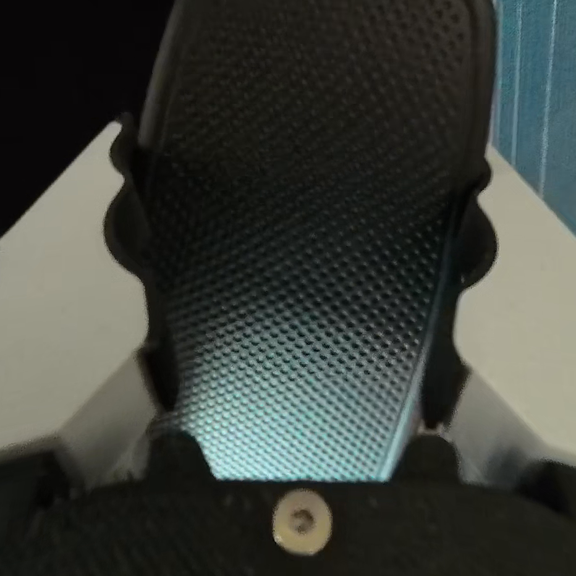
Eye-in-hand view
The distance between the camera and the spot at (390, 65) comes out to 10.1 centimetres.
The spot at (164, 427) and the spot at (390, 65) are 11.0 centimetres apart.
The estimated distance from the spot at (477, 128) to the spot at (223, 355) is 8.3 centimetres.
